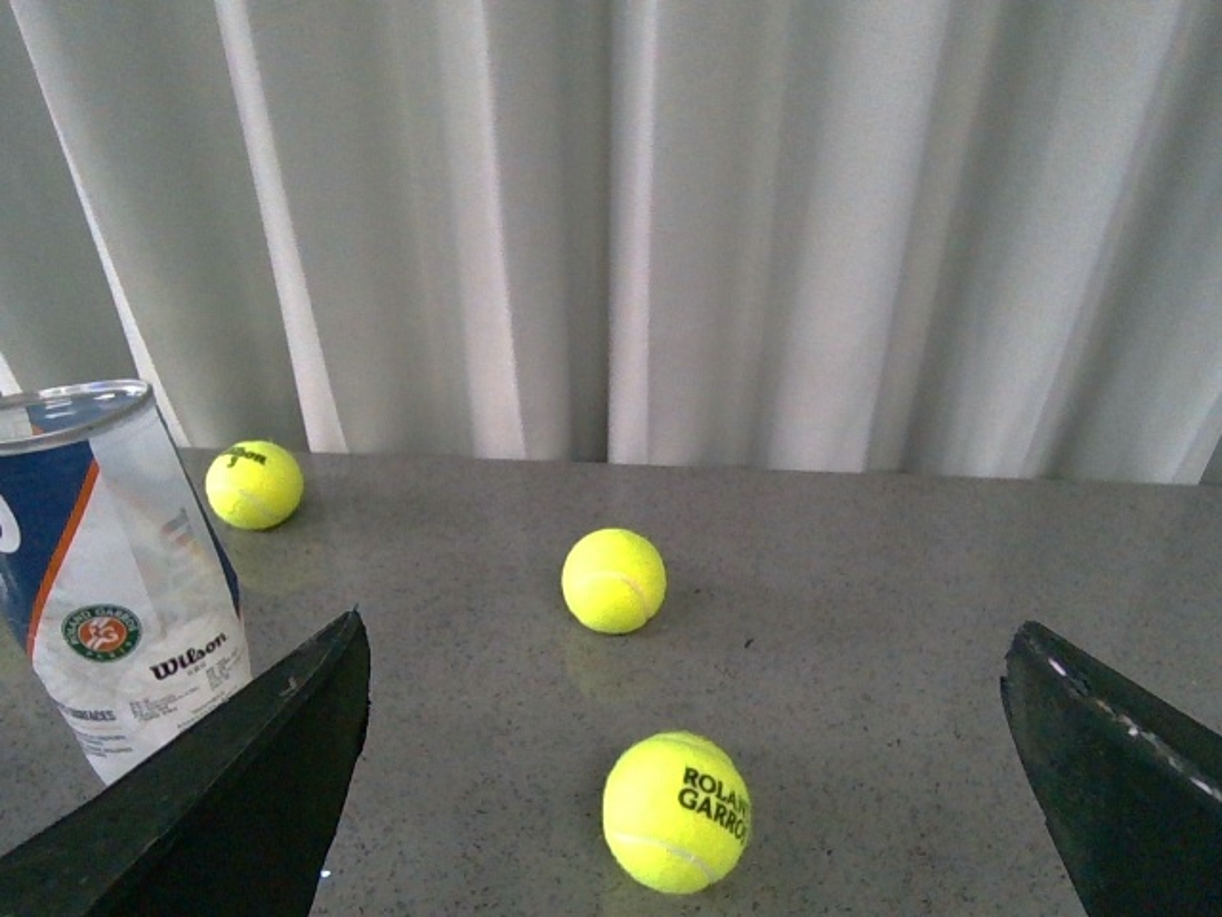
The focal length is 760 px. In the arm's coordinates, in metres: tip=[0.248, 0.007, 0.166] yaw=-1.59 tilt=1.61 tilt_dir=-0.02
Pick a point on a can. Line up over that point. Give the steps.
Can: at (117, 574)
Spot straight below the gripper: below the picture
Error right in the picture ≈ -0.198 m
Error up in the picture ≈ 0.156 m
Picture right, in the arm's axes = (cos(yaw), sin(yaw)) = (cos(-1.59), sin(-1.59)) = (-0.019, -1.000)
Picture up, in the arm's axes = (-sin(yaw), cos(yaw)) = (1.000, -0.019)
Move = error right × picture right + error up × picture up = -0.198 × (-0.019, -1.000) + 0.156 × (1.000, -0.019) = (0.160, 0.195) m
Goal = tip + move = (0.248, 0.007) + (0.160, 0.195) = (0.408, 0.202) m
Distance to move = √(0.160² + 0.195²) = 0.252 m
Lined up before the move (within 0.02 m)? 0.252 ≥ 0.02, so no
